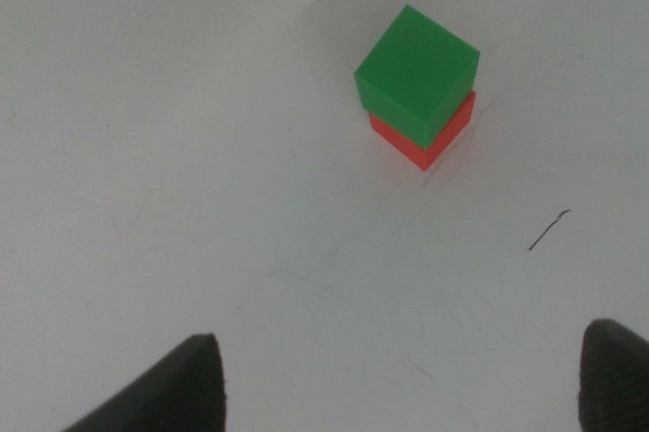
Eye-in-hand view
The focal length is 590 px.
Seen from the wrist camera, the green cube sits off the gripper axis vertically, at 3.0 centimetres up.
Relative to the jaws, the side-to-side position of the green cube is 1.2 centimetres right.
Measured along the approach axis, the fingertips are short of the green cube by 21.8 centimetres.
